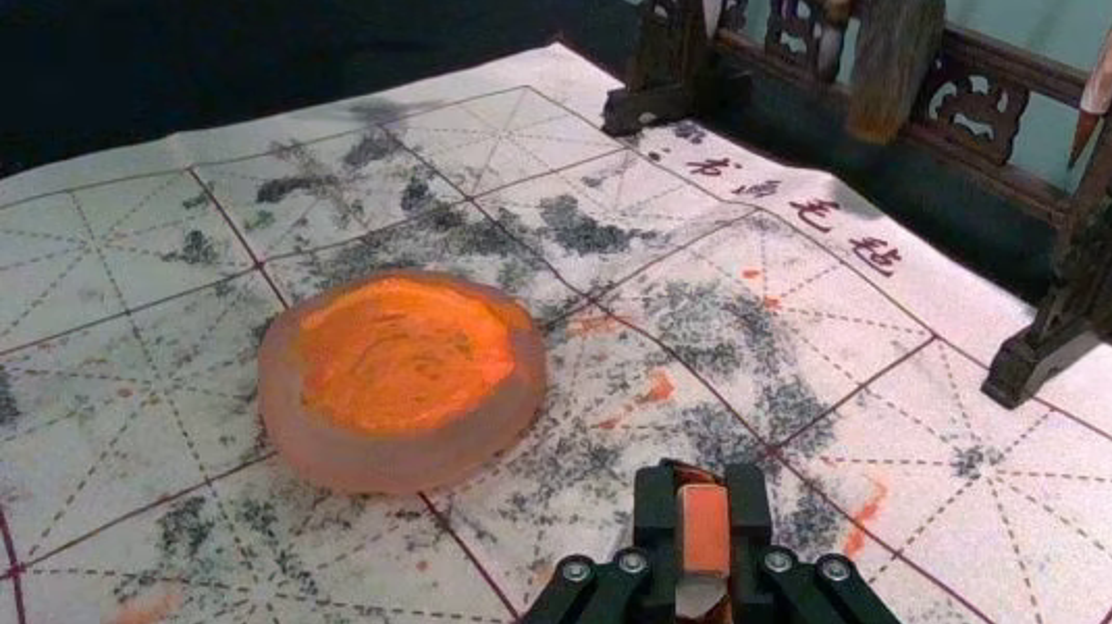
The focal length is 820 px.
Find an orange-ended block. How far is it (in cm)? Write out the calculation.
Position in the image: (703, 504)
Edges: (703, 485), (703, 575)
Size in the image = 575 - 485 = 90 px
Real size ≈ 1.6 cm
Distance = focal length · real size / size in the image = 820 · 1.6 / 90 = 14.6 cm
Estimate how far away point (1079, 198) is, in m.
0.286
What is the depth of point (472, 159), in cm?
42.6
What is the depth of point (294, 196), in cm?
38.5
